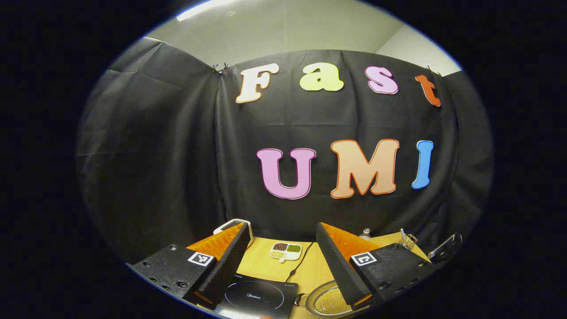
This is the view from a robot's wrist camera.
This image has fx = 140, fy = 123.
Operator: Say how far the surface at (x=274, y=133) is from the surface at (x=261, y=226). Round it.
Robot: roughly 25 inches
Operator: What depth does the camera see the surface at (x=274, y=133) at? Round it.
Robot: roughly 28 inches
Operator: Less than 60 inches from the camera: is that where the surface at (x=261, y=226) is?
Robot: yep
